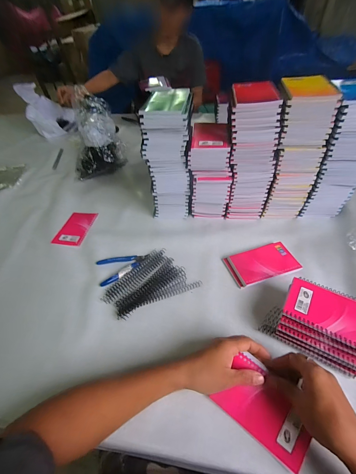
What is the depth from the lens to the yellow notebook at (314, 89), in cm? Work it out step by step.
Edge pixels: (281, 91), (338, 89)
Real size across the line of sight: about 11.0 cm
Size in the image = sqrt((338 - 281)^2 + (91 - 89)^2) = 57 px
Focal length: about 230 px
Depth = focal length * real size / size in the image = 230 * 11.0 / 57 = 44.4 cm
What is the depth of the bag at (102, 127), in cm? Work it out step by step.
Edge pixels: (81, 85), (85, 179)
Real size across the line of sight: about 34.6 cm
Size in the image = sqrt((85 - 81)^2 + (179 - 85)^2) = 94 px
Depth = focal length * real size / size in the image = 230 * 34.6 / 94 = 84.7 cm
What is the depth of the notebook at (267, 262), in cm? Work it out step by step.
Edge pixels: (230, 273), (291, 254)
Real size across the line of sight: about 14.0 cm
Size in the image = sqrt((291 - 230)^2 + (273 - 254)^2) = 64 px
Depth = focal length * real size / size in the image = 230 * 14.0 / 64 = 50.3 cm
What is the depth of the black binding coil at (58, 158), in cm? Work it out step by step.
Edge pixels: (62, 148), (53, 170)
Real size across the line of sight: about 9.3 cm
Size in the image = sqrt((62 - 53)^2 + (170 - 148)^2) = 24 px
Depth = focal length * real size / size in the image = 230 * 9.3 / 24 = 89.1 cm
